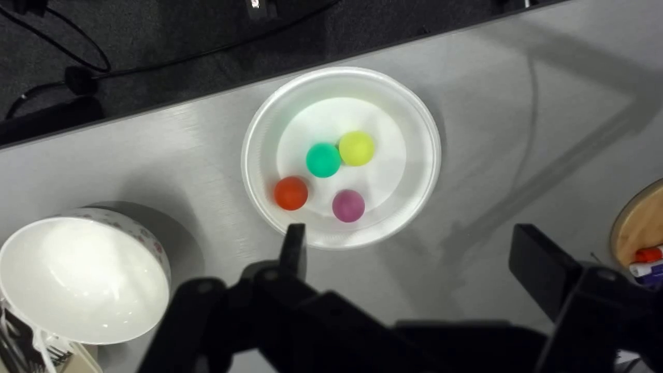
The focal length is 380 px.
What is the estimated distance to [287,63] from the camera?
111.7 cm

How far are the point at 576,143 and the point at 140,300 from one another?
579 mm

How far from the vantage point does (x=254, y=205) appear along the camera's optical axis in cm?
45.3

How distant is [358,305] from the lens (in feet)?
1.850

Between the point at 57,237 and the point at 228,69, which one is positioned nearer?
the point at 57,237

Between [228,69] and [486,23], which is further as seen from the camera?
[228,69]

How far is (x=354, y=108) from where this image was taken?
42.6cm

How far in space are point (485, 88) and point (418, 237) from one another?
8.16 inches

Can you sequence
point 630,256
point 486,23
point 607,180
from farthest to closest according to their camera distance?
point 630,256, point 607,180, point 486,23

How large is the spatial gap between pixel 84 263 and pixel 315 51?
0.840 meters

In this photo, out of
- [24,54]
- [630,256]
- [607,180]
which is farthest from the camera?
[24,54]

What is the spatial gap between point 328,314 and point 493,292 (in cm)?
55.1

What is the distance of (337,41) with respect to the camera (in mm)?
1097

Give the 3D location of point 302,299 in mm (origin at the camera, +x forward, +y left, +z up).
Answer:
(99, 8, -29)

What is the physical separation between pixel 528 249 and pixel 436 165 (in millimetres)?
303

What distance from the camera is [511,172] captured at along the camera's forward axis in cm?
47.9

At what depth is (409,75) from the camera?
413 mm

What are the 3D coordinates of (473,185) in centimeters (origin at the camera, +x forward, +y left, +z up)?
(48.4, -17.9, 0.2)

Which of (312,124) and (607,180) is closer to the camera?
(312,124)

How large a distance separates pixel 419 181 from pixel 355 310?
38.0 centimetres

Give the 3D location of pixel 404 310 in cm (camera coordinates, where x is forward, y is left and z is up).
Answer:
(57.4, -10.8, -18.6)

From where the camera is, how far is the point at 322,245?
495 mm

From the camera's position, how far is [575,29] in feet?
1.319
